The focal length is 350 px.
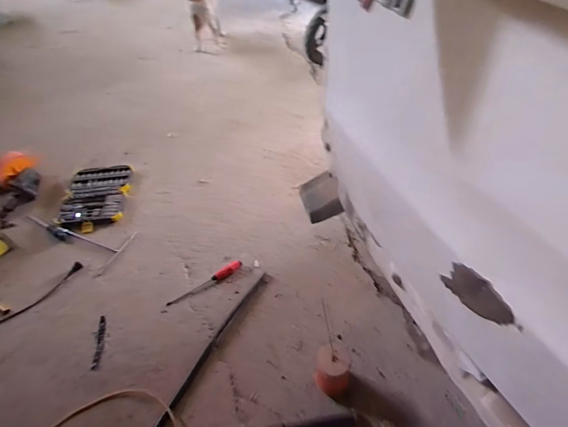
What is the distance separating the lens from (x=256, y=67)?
2295 mm

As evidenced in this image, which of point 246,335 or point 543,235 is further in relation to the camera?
point 246,335

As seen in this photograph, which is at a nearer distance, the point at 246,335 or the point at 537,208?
the point at 537,208

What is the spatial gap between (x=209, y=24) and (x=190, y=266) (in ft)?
6.05

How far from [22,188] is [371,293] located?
1430 millimetres

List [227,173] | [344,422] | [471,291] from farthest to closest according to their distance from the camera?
[227,173]
[344,422]
[471,291]

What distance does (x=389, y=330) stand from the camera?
3.439ft

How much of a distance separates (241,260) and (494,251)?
37.76 inches

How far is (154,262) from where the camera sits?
1204mm

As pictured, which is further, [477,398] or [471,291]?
[477,398]

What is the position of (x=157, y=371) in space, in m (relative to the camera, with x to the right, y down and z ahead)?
(-0.349, 0.436, 0.971)

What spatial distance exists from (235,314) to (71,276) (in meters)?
0.58

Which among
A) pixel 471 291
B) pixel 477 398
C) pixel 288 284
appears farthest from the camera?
pixel 288 284

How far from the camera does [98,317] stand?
1.10 meters

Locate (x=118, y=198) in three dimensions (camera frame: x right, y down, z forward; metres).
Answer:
(-0.674, -0.060, 1.431)

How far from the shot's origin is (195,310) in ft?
3.57

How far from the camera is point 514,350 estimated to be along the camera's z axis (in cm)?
36.9

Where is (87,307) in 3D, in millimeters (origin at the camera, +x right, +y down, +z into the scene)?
(-623, 299, 1119)

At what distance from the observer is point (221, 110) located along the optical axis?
1.98m

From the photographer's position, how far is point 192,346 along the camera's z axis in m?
1.01

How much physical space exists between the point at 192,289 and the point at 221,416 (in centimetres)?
38.6

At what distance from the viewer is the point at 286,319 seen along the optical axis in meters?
1.06

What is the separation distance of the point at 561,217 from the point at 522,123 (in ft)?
0.27
